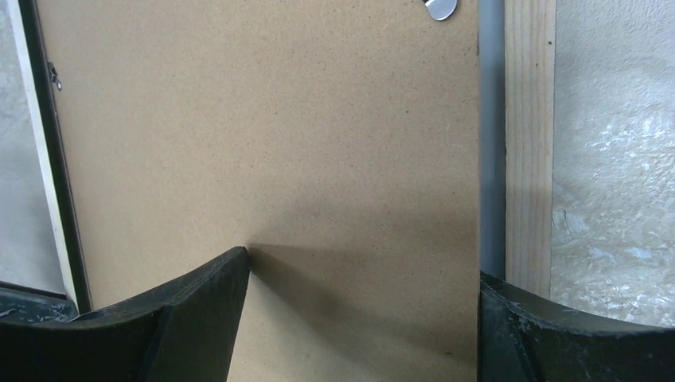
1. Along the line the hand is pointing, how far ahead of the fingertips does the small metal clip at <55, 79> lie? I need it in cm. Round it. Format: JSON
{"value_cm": 14}
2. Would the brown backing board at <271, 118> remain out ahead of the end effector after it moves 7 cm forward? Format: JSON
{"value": false}
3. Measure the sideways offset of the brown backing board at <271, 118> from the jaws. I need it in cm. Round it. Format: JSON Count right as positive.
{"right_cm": -3}
